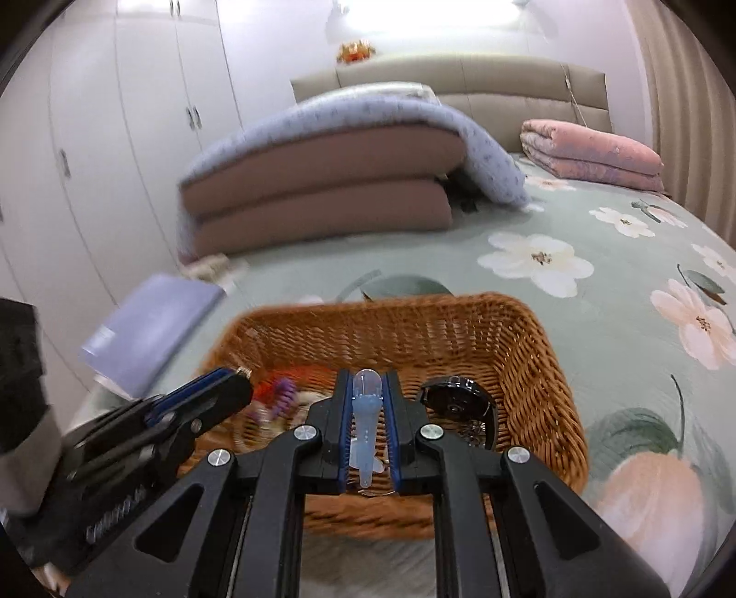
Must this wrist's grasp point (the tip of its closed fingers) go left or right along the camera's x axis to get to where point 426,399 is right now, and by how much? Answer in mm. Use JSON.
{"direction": "right", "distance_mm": 40}

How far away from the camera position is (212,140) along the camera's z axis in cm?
134.5

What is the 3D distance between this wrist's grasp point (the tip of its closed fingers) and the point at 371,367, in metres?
0.141

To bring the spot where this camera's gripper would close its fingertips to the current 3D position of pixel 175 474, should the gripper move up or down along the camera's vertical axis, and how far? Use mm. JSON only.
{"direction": "down", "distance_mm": 27}

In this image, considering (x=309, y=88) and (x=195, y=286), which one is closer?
(x=195, y=286)

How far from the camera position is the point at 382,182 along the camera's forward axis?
51.1cm

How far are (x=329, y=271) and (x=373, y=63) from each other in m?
1.427

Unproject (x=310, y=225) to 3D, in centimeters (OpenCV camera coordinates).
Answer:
(-11.4, -16.4, 54.9)

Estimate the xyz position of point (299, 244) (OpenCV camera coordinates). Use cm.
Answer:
(-14.8, -13.4, 59.3)

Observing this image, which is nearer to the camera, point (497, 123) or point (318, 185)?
point (318, 185)

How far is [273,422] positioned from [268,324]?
0.363 ft

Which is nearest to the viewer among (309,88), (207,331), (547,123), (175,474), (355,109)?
(175,474)

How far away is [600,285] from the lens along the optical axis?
30.5 centimetres

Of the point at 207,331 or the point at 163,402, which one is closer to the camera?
the point at 163,402

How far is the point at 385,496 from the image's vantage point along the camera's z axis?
16.6 cm

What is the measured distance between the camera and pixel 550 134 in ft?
2.498

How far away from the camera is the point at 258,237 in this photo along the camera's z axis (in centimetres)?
57.8

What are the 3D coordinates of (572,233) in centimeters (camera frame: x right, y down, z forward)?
(40.7, -14.5, 44.0)

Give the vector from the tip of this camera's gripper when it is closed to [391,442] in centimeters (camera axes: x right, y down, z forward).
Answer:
(0.6, 0.5, -5.0)

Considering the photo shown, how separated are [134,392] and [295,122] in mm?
539

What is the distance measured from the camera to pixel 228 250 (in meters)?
0.604

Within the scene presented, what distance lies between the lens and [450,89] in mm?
1122

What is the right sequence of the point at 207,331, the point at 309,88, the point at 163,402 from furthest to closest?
the point at 309,88, the point at 207,331, the point at 163,402

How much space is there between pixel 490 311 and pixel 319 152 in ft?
1.436

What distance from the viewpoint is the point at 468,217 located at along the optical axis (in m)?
0.563

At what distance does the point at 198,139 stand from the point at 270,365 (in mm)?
1666

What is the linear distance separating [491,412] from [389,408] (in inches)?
4.27
